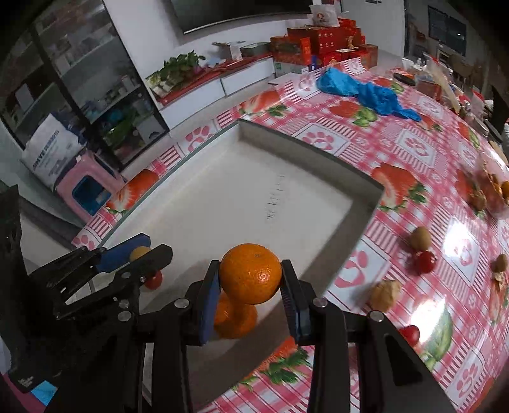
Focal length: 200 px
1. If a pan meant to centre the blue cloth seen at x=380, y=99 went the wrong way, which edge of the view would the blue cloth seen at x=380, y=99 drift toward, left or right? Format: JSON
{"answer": "right"}
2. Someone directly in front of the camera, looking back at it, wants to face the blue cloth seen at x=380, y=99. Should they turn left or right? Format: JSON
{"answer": "left"}
